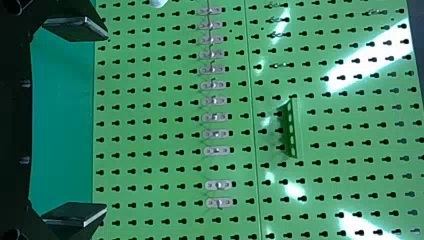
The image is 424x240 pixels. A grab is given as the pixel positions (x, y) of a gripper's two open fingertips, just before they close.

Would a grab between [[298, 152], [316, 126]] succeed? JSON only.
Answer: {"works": false, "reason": "finger_hits_object"}

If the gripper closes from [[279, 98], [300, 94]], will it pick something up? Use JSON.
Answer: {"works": false, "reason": "slips"}

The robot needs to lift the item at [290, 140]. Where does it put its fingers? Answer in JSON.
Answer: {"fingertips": [[282, 121], [305, 137]]}

